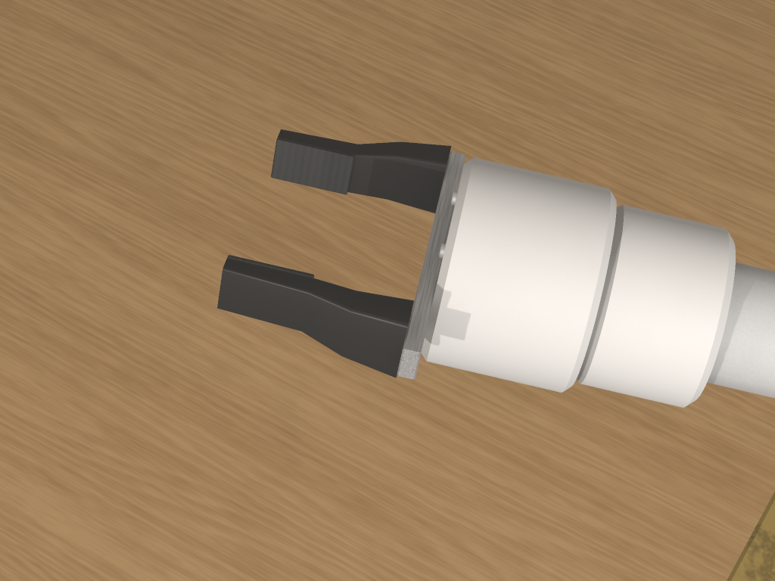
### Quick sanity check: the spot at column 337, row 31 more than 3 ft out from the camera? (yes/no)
Yes.

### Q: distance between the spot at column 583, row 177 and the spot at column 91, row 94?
2.1 ft.

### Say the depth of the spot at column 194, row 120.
6.9 ft.

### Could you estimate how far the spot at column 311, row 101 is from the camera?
7.0 ft.

